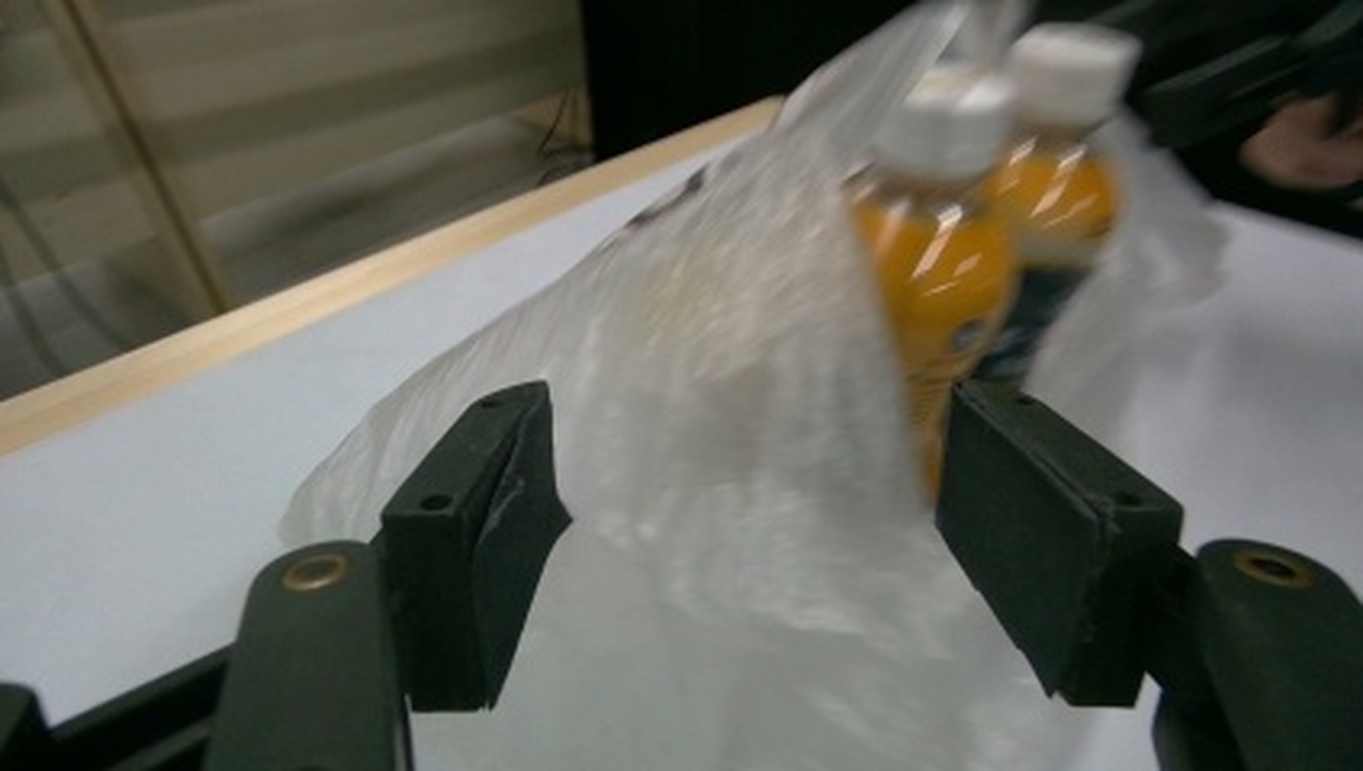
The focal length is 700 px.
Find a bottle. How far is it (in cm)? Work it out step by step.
Pixel: (933, 239)
Edge pixels: (877, 283), (1012, 281)
Apparent size = √((1012 - 877)² + (283 - 281)²) = 135 px
Real size ≈ 3.6 cm
Distance from the camera = focal length × real size / apparent size = 700 × 3.6 / 135 = 18.7 cm
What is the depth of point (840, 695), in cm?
22.2
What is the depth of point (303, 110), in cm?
135.3
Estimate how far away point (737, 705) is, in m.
0.220
